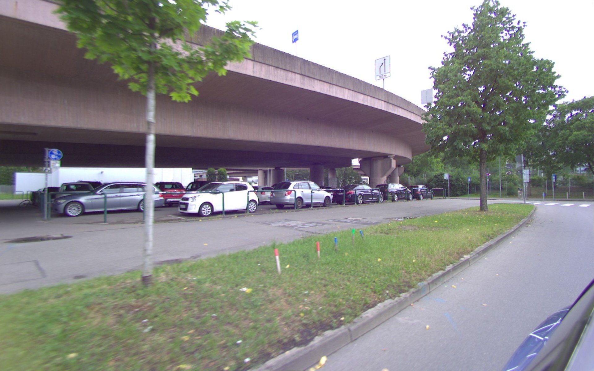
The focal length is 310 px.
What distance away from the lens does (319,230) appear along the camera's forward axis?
347 inches

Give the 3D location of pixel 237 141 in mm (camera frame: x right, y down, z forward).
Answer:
(-3474, -2415, 19047)

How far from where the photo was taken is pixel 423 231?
300 inches

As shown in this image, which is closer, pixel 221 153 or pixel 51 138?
pixel 51 138

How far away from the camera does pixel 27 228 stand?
951cm

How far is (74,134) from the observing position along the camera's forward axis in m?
14.2

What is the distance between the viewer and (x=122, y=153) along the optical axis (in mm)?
24339

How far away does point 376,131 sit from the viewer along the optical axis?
30334 millimetres

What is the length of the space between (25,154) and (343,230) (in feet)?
79.9

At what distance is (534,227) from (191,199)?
1276 centimetres

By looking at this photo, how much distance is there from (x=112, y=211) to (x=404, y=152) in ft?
111

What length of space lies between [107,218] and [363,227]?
9.76m

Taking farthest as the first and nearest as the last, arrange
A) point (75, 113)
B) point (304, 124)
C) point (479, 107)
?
point (304, 124) → point (479, 107) → point (75, 113)

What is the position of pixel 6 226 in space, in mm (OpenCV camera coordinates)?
(-9306, 1380, 9954)

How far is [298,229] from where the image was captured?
9.14 m

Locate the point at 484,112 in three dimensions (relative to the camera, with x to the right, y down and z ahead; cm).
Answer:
(775, -271, 1242)

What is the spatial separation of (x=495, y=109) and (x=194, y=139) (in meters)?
14.8

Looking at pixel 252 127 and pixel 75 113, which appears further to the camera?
pixel 252 127

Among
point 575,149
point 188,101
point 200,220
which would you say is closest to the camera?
point 188,101

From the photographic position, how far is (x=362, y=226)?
29.6 ft

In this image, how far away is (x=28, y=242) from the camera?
7.14m

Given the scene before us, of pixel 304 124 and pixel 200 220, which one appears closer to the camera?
pixel 200 220

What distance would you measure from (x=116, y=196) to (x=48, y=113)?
4.04 m
